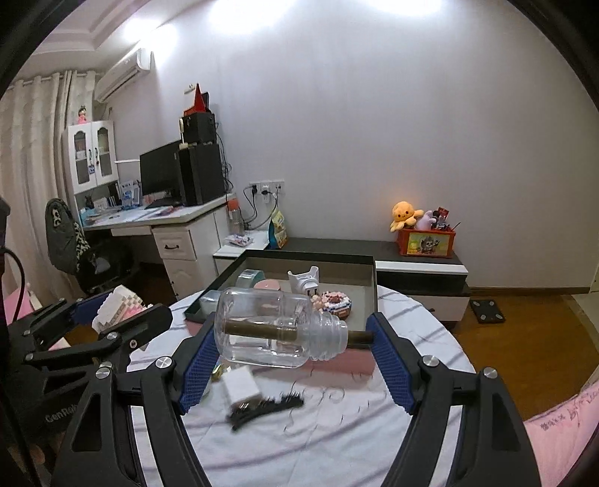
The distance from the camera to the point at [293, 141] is 1.27 metres.
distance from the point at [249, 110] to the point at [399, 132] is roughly 0.92 metres
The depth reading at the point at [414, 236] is 1.11 metres.
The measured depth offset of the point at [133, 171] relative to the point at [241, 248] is 0.36 metres.
